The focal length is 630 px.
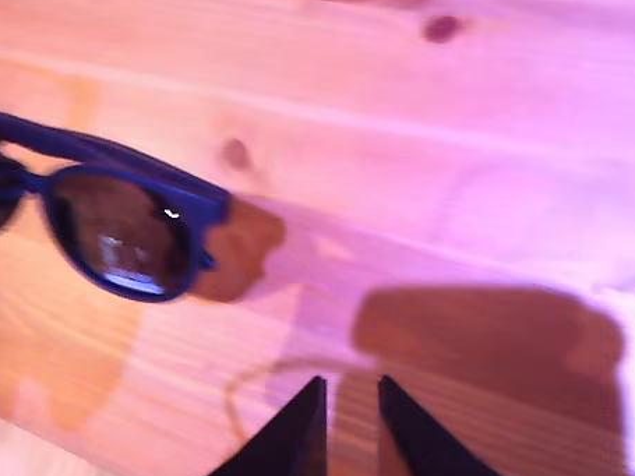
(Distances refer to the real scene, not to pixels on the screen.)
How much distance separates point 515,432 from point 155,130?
0.209 metres

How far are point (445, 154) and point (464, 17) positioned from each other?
57 millimetres

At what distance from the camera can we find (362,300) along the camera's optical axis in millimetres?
250

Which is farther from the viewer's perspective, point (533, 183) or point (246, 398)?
point (246, 398)

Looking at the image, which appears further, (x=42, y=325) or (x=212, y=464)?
(x=42, y=325)

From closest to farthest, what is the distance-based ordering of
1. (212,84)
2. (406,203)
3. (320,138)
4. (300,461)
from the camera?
(300,461) → (406,203) → (320,138) → (212,84)

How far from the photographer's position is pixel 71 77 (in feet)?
1.094

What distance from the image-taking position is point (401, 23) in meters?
0.267

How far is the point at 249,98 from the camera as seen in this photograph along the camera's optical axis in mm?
289

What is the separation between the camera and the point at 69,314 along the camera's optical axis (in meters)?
0.306

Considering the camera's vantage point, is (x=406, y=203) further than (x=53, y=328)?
No

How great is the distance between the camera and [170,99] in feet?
1.004

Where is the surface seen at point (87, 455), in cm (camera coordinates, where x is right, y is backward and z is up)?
(-10.4, -28.7, -9.8)

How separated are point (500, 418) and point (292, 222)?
0.375ft

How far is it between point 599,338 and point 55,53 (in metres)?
0.296

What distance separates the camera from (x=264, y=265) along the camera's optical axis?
0.886 feet

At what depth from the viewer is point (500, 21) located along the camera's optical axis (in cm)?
25.1

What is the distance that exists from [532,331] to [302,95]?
0.139 meters

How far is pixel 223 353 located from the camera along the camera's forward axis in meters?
0.270

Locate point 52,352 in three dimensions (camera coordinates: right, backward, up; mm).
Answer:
(-126, -306, -55)

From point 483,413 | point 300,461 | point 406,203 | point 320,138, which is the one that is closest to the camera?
point 300,461

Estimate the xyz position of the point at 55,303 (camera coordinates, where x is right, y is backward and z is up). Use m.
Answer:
(-0.127, -0.310, -0.032)

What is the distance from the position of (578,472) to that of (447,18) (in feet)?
0.589
